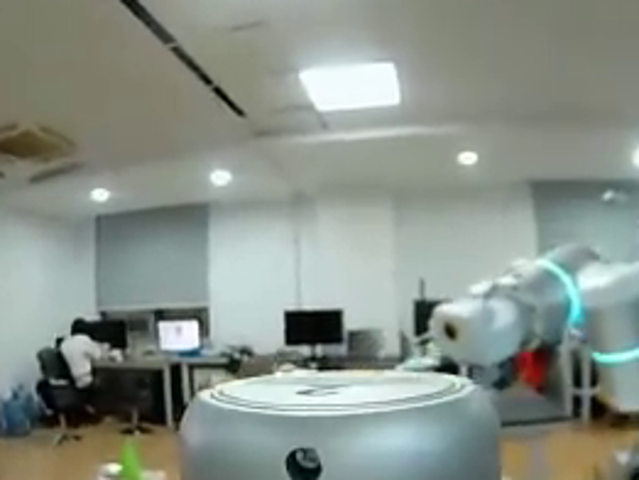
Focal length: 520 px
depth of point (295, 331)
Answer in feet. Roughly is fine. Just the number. 16
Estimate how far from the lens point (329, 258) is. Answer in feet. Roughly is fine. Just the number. 17
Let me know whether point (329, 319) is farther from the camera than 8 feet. Yep
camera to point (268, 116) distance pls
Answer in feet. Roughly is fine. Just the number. 13
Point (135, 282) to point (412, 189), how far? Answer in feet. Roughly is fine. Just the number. 10
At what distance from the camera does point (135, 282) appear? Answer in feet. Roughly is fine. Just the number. 17
